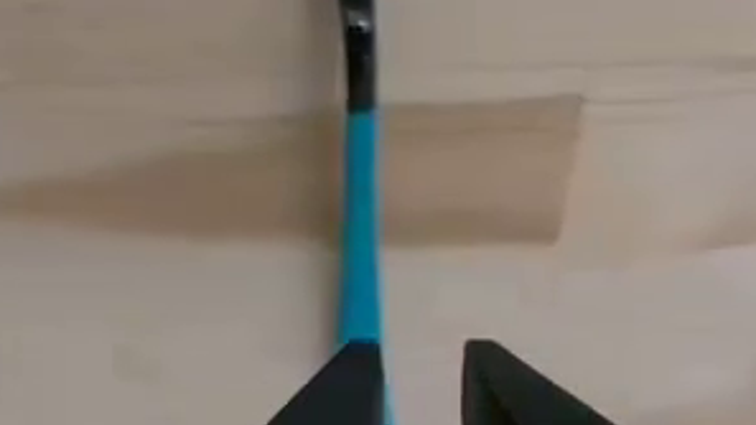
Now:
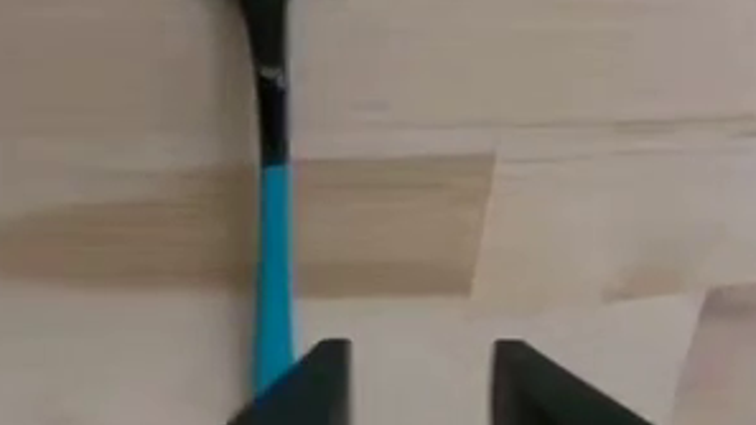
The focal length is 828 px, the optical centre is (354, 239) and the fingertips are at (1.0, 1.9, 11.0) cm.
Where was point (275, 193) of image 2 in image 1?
[360, 146]
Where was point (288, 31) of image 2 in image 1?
out of view
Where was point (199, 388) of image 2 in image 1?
[289, 342]
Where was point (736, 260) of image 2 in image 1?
out of view
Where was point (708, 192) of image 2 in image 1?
out of view
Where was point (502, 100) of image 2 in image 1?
[593, 38]
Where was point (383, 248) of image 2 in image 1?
[470, 196]
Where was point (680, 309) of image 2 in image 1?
out of view
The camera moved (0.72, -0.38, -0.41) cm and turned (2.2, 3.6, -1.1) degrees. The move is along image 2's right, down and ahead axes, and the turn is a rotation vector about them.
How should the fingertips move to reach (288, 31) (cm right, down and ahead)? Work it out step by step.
In image 1: out of view, so can't triangulate
Depth ≈ 14.0 cm
Right of the camera = (x − centre x) × depth ÷ focal length = (288 − 354) × 14.0 ÷ 828 = -1.1 cm
Down from the camera = (y − centre y) × depth ÷ focal length = (31 − 239) × 14.0 ÷ 828 = -3.5 cm
Offset = (right, down, depth) − fingertips = (-1.1, -3.5, 14.0) − (1.0, 1.9, 11.0) = (-2.1, -5.4, 3.0) cm
Between the fingers? no
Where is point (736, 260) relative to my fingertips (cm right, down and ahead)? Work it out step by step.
In image 1: out of view, so can't triangulate
Depth ≈ 21.9 cm
Right of the camera = (x − centre x) × depth ÷ focal length = (736 − 354) × 21.9 ÷ 828 = 10.1 cm
Down from the camera = (y − centre y) × depth ÷ focal length = (260 − 239) × 21.9 ÷ 828 = 0.6 cm
Offset = (right, down, depth) − fingertips = (10.1, 0.6, 21.9) − (1.0, 1.9, 11.0) = (9.1, -1.3, 10.9) cm
Between the fingers? no
